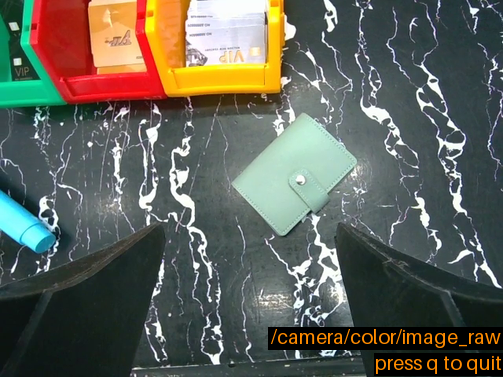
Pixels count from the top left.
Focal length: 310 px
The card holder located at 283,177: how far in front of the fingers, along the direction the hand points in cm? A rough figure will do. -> 13
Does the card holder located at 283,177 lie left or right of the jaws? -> right
